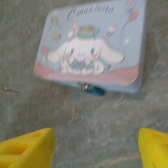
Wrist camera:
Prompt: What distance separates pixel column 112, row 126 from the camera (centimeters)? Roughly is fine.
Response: 23 centimeters

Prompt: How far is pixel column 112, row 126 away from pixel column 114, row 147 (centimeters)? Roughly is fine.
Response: 3 centimeters

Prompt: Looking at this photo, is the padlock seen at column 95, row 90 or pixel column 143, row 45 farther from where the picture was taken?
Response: the padlock seen at column 95, row 90

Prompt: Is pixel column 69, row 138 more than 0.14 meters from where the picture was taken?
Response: yes

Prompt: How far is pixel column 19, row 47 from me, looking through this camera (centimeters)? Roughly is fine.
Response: 40 centimeters

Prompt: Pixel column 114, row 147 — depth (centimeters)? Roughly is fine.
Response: 22 centimeters

